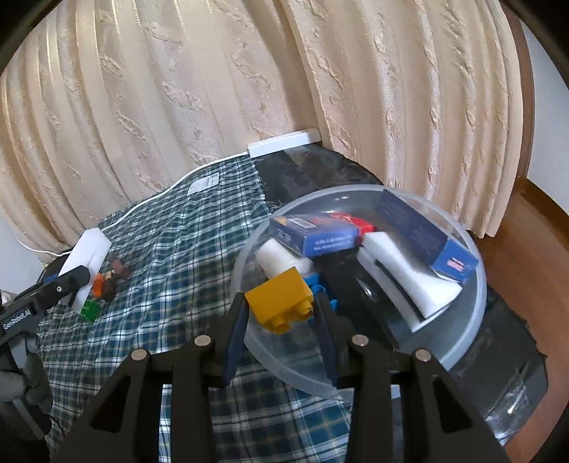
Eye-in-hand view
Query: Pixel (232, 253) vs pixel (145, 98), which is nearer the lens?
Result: pixel (232, 253)
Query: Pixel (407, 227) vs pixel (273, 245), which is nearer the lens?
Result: pixel (407, 227)
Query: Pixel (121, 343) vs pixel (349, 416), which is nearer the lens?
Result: pixel (349, 416)
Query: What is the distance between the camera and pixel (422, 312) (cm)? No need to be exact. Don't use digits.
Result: twelve centimetres
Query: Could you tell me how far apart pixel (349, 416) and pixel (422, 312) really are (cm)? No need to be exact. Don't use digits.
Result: nine centimetres
